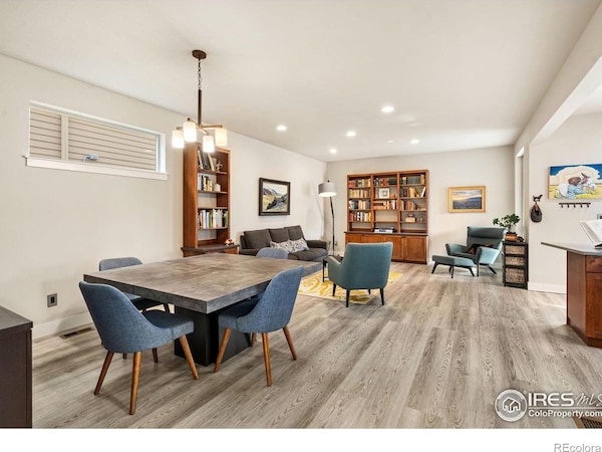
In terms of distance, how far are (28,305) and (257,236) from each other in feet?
10.6

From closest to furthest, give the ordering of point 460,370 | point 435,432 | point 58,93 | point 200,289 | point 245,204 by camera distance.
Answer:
point 435,432, point 200,289, point 460,370, point 58,93, point 245,204

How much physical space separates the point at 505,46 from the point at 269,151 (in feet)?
14.3

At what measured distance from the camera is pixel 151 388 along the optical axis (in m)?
2.08

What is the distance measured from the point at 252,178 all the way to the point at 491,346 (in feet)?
14.7

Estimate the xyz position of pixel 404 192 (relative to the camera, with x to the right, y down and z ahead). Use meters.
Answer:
(2.51, -0.82, 7.52)

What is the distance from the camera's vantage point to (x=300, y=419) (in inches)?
70.1

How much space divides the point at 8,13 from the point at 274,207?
4636 millimetres

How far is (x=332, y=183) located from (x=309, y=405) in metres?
6.43

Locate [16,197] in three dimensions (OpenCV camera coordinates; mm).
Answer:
(-2623, -264, 2801)

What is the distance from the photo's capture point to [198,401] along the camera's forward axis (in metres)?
1.94

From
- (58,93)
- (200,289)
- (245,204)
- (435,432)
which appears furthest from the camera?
(245,204)

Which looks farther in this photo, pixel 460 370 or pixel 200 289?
pixel 460 370

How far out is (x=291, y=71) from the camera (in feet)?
10.0

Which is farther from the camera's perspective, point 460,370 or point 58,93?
point 58,93

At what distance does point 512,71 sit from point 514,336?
102 inches

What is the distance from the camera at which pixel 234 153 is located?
5382 millimetres

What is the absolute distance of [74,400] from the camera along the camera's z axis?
1.95 m

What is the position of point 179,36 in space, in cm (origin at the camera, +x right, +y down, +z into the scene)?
(-98, -151, 245)

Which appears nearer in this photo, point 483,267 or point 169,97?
point 169,97

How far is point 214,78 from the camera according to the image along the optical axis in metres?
3.21

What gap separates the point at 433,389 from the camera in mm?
2099

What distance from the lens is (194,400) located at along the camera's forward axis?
196 centimetres
